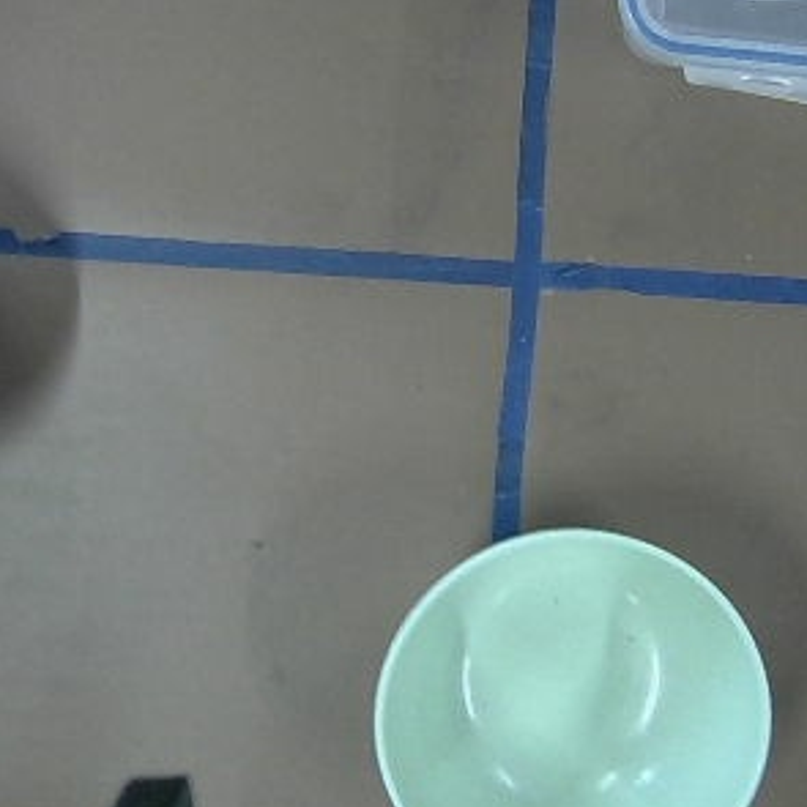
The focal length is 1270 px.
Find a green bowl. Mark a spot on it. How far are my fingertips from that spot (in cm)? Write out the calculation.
Where the fingertips would meet: at (569, 800), depth ≈ 16.0 cm
Green bowl: at (570, 704), depth ≈ 47.8 cm
Forward = object depth - fingertip depth = 47.8 - 16.0 = 31.8 cm
Right of the fingertips ≈ 2.4 cm
Down from the fingertips ≈ 7.9 cm
Straight-line distance = √(forward² + right² + down²) = √(31.8² + 2.4² + 7.9²) = 32.9 cm
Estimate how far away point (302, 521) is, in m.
0.479
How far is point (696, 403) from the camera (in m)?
0.475
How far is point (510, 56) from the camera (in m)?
0.462
